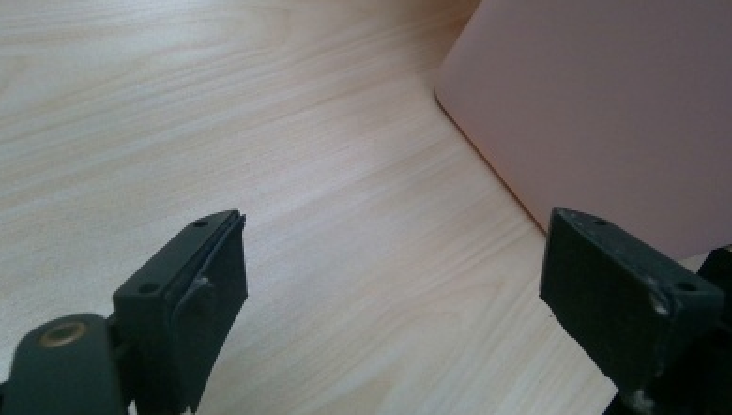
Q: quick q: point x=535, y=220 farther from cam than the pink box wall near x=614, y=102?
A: yes
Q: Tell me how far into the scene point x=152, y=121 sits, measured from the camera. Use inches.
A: approx. 6.8 in
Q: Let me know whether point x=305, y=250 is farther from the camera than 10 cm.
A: yes
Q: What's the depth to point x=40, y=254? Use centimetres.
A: approx. 13.7 cm
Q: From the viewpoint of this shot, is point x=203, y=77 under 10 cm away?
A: no
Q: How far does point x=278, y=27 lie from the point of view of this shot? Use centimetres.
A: approx. 22.5 cm
